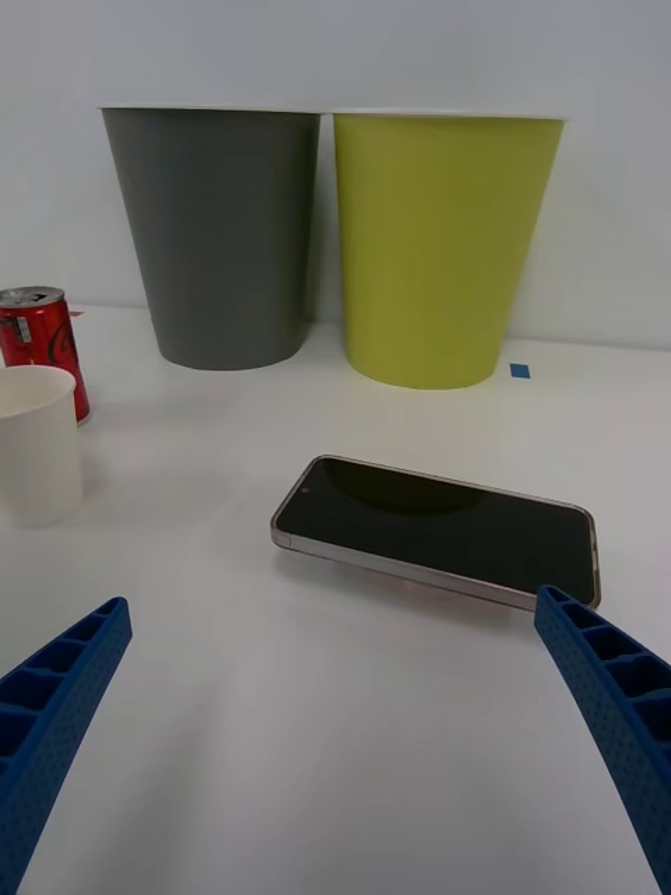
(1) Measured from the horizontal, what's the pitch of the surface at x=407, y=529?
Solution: 1 deg
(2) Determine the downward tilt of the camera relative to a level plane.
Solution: 31 deg
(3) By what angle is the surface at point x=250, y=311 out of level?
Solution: 85 deg
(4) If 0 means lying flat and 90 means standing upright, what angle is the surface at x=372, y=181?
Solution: 82 deg
